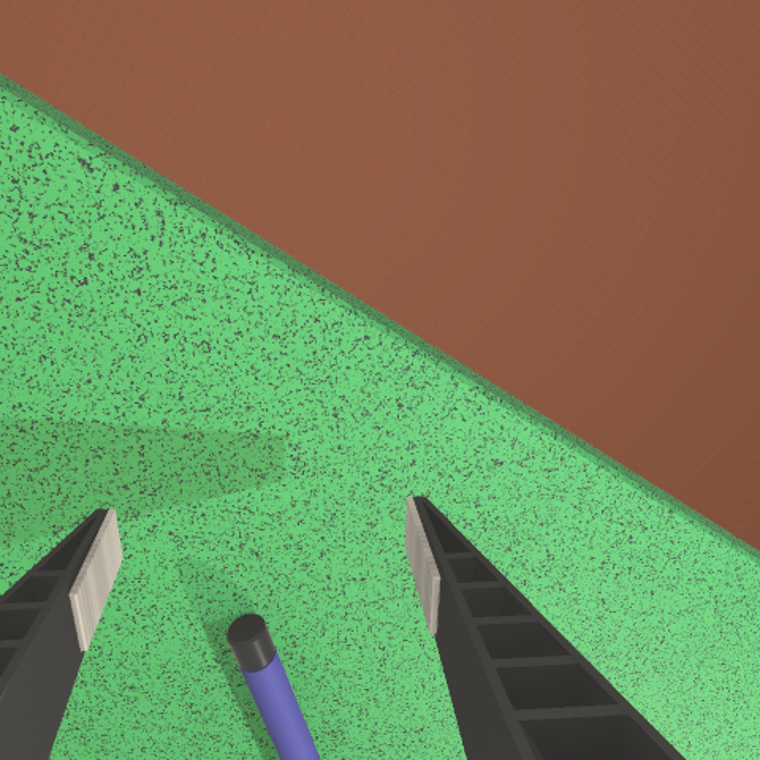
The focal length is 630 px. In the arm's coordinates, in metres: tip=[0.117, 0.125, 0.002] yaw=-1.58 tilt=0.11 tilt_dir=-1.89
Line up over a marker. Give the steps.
Marker: pixel (271, 687)
Spot straight below the gripper: (255, 457)
Gap right in the picture ≈ 0.000 m
Gap up in the picture ≈ -0.090 m
Picture right, in the arm's axes = (cos(yaw), sin(yaw)) = (cos(-1.58), sin(-1.58)) = (-0.009, -1.000)
Picture up, in the arm's axes = (-sin(yaw), cos(yaw)) = (1.000, -0.009)
Move = gap right · picture right + gap up · picture up = 0.000 · (-0.009, -1.000) + (-0.090) · (1.000, -0.009) = (-0.090, 0.001) m
Target = tip + move = (0.117, 0.125) + (-0.090, 0.001) = (0.027, 0.126) m
Distance to move = √((-0.090)² + 0.001²) = 0.090 m
Lined up before the move (within 0.02 m)? 0.090 ≥ 0.02, so no
